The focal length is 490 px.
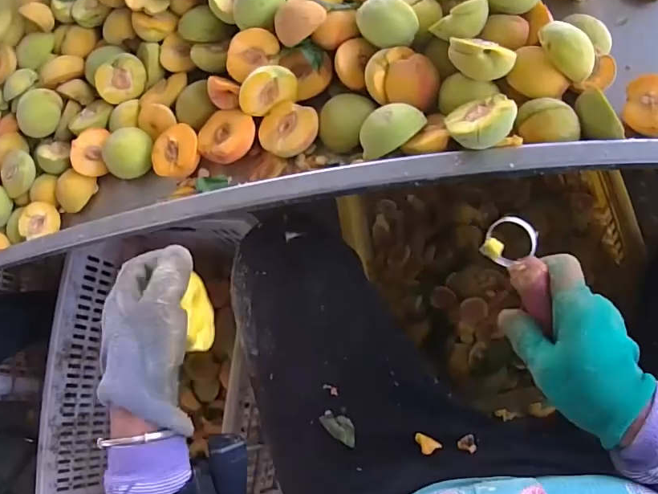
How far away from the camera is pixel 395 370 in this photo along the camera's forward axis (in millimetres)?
426

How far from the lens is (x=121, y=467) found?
28.8 centimetres

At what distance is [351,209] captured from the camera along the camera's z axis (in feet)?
1.976

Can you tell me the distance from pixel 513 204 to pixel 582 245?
0.111m

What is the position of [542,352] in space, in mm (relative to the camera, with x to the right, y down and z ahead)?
(139, 64, 293)

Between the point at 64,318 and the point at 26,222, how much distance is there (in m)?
0.197

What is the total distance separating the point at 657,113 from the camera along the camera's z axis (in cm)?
35.5

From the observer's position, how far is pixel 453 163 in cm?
38.5

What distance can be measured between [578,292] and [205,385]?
24.21 inches

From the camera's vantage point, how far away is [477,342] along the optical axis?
53.0 centimetres

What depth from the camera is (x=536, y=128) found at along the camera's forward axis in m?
0.375

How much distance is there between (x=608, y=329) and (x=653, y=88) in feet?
0.810

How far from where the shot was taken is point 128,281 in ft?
1.170

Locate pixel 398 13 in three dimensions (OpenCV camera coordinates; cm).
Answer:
(6.2, -21.4, 41.0)

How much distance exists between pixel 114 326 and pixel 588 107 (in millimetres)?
412

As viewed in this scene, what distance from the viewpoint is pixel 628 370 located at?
26.2cm

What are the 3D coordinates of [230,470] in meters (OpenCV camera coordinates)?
(-0.074, 0.165, 0.336)
